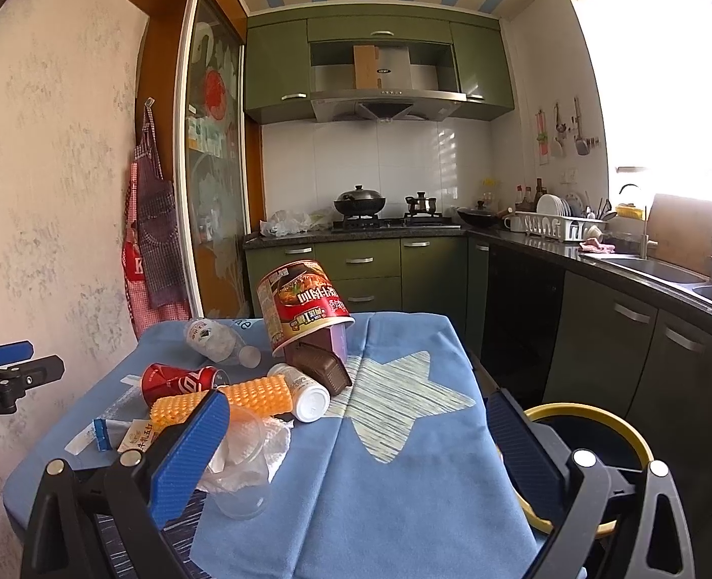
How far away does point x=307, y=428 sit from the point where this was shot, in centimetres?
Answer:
Roughly 32.3 centimetres.
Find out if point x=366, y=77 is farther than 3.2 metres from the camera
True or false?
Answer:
false
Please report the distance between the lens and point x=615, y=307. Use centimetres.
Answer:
Maybe 60.3 centimetres.
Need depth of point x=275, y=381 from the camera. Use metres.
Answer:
About 0.293 metres from the camera.
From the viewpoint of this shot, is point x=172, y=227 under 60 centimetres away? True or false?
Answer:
false
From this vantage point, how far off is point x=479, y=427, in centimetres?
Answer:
Point x=479, y=427 sits about 29.6 centimetres away.
